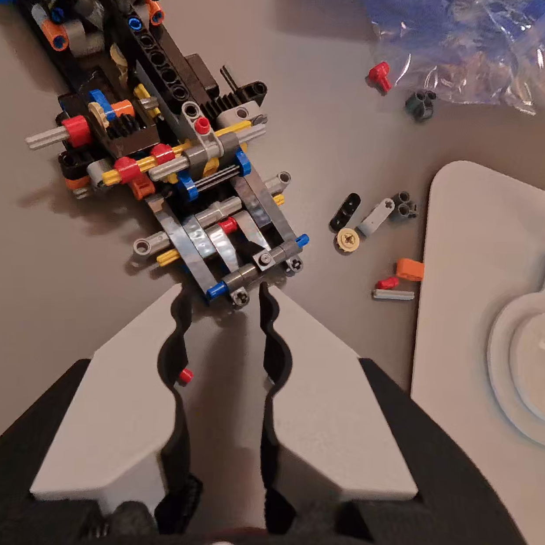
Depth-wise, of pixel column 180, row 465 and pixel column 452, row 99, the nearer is pixel column 180, row 465.
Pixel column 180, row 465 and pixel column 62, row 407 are 1.1 in apart.
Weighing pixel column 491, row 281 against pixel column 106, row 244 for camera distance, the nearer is pixel column 106, row 244.
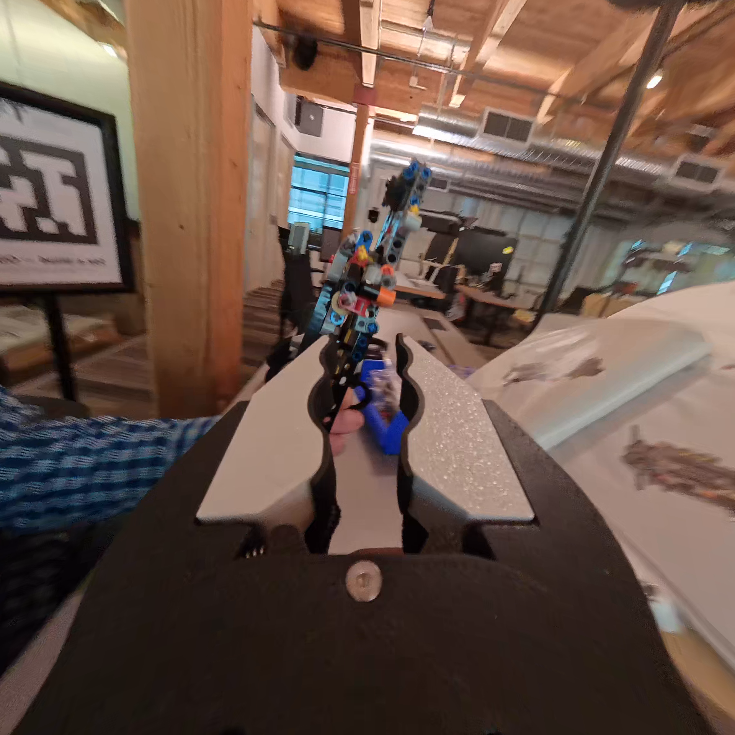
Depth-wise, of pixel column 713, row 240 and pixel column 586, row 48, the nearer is pixel column 586, row 48.
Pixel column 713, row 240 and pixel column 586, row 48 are 152.1 in apart.
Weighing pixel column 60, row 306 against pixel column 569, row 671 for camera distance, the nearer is pixel column 569, row 671.
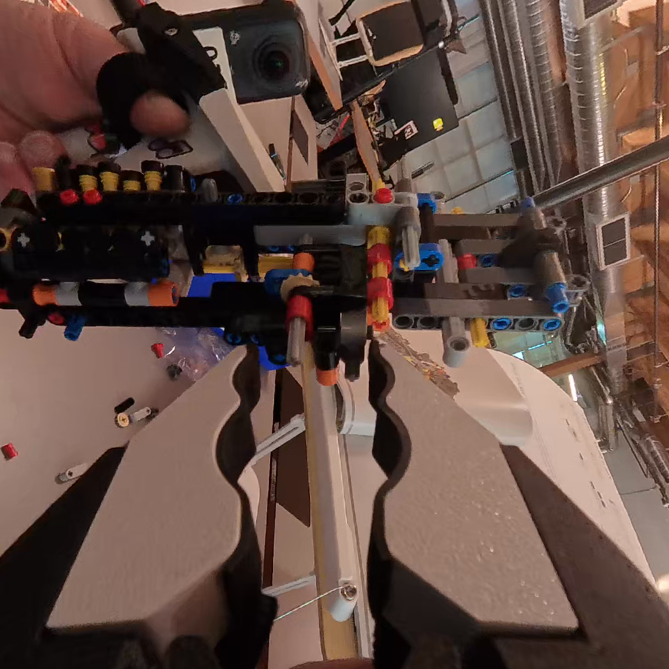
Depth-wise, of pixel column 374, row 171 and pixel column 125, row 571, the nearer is pixel column 125, row 571.
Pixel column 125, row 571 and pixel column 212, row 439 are 1.2 in apart.
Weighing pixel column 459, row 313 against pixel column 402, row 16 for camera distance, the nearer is pixel column 459, row 313.
